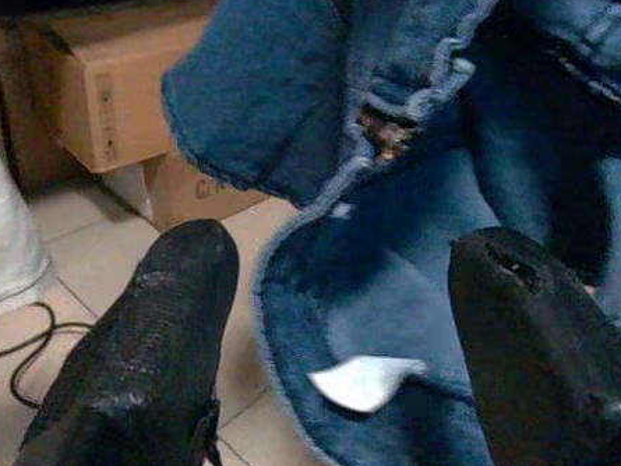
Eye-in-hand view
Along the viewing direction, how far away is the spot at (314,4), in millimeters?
234 mm
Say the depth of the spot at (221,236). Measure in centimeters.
9.3 cm
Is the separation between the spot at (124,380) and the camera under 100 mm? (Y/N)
Y
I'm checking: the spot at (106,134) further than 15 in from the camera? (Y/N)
Y
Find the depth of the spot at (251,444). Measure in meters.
0.857 m
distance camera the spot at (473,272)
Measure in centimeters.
9.0 cm
